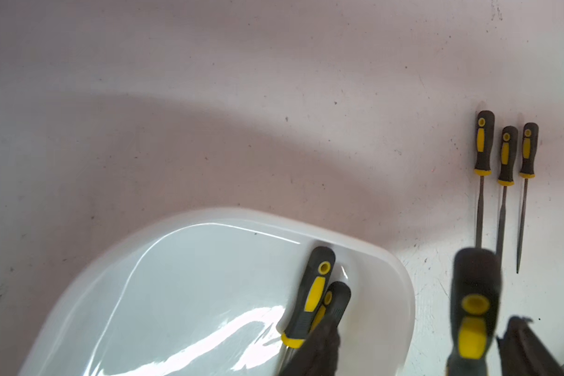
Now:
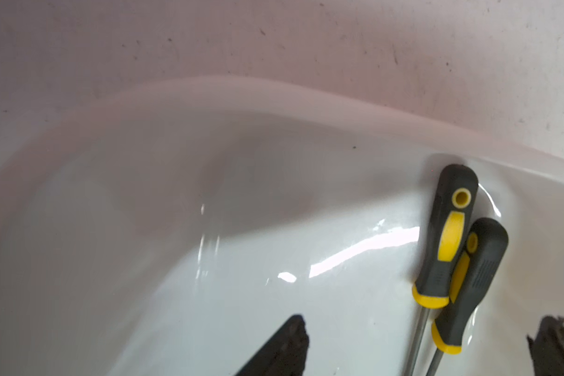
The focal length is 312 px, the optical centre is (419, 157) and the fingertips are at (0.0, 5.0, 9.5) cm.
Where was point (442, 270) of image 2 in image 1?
[306, 319]
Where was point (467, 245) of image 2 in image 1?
[324, 300]
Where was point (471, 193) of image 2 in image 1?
[330, 264]
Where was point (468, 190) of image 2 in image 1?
[329, 262]
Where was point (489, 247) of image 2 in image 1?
[339, 299]
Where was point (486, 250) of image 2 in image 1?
[337, 301]
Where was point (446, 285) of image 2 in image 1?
[307, 329]
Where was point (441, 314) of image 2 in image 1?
[301, 353]
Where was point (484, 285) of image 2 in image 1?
[334, 325]
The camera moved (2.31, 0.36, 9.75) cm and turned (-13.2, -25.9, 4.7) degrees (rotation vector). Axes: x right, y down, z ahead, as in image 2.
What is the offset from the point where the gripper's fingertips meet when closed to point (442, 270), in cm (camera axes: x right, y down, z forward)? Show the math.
In image 1: (306, 319)
Lens distortion: small, but non-square pixels can throw off triangulation
Depth by eye: about 13.6 cm
Right of the camera: about 1.0 cm
Down from the camera: about 4.6 cm
Offset = (right, down, depth) - fingertips = (1.0, 4.6, 13.6) - (0.0, 5.0, 9.5) = (1.0, -0.4, 4.1) cm
Between the fingers? no
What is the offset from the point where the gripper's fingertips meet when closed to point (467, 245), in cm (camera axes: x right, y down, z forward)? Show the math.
In image 1: (324, 300)
Lens distortion: small, but non-square pixels can throw off triangulation
Depth by eye: about 13.9 cm
Right of the camera: about 2.1 cm
Down from the camera: about 3.7 cm
Offset = (right, down, depth) - fingertips = (2.1, 3.7, 13.9) - (0.0, 5.0, 9.5) = (2.1, -1.3, 4.4) cm
Between the fingers? no
